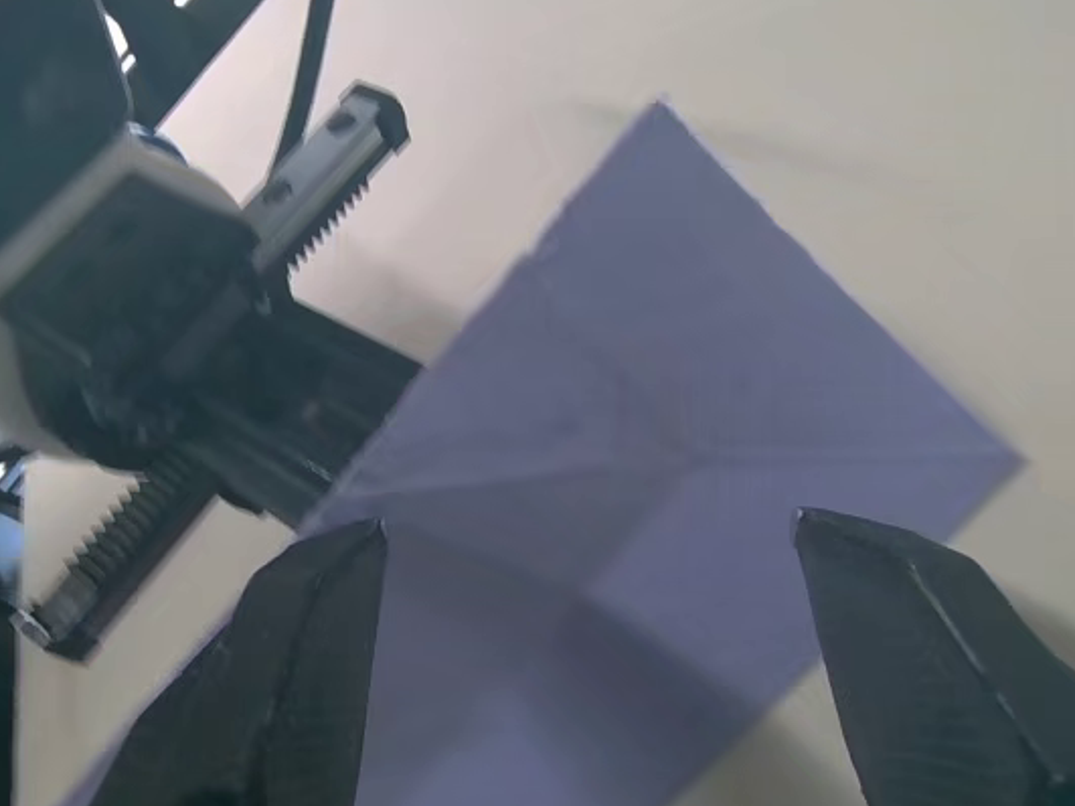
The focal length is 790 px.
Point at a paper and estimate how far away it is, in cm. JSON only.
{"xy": [588, 480], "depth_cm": 11.2}
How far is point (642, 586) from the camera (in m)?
0.118
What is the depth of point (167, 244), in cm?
12.1
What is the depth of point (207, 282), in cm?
12.2
